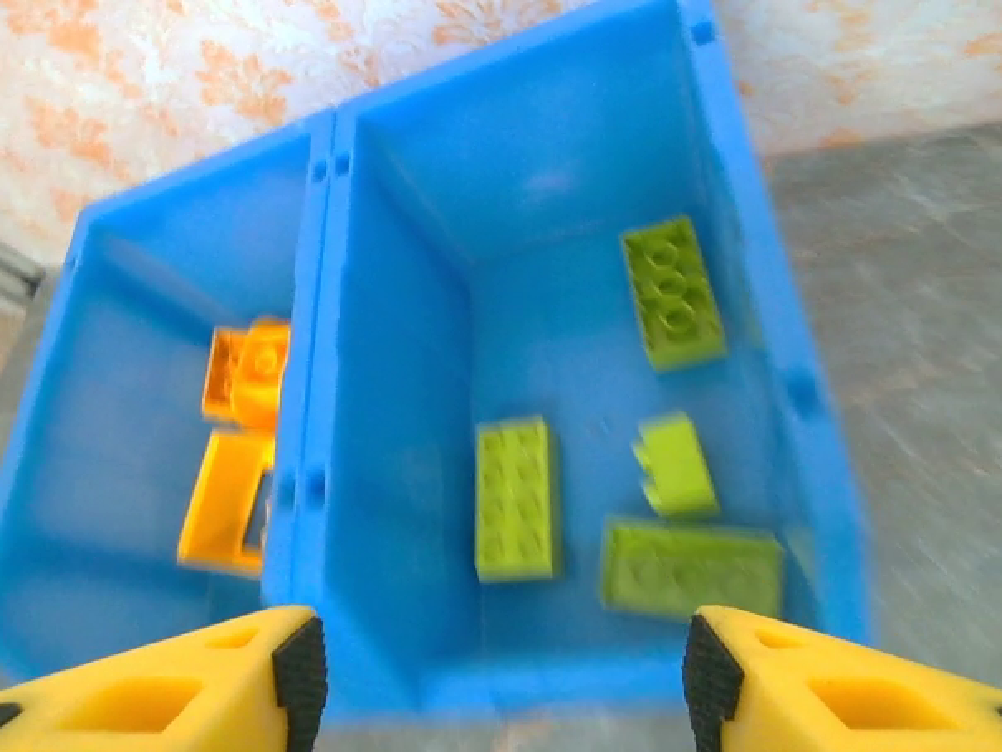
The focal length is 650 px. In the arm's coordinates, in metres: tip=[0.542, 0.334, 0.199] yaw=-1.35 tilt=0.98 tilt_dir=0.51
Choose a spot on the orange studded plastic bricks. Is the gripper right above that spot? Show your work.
Orange studded plastic bricks: at (260, 375)
Where the gripper would land: (663, 676)
Gap right in the image ≈ -0.186 m
Gap up in the image ≈ 0.144 m
Image right, in the arm's axes = (cos(yaw), sin(yaw)) = (cos(-1.35), sin(-1.35)) = (0.219, -0.976)
Image up, in the arm's axes = (-sin(yaw), cos(yaw)) = (0.976, 0.219)
Move = gap right × image right + gap up × image up = -0.186 × (0.219, -0.976) + 0.144 × (0.976, 0.219) = (0.100, 0.213) m
Goal = tip + move = (0.542, 0.334) + (0.100, 0.213) = (0.642, 0.547) m
Length of the move = √(0.100² + 0.213²) = 0.235 m
Lined up (within 0.02 m)? 0.235 ≥ 0.02, so no
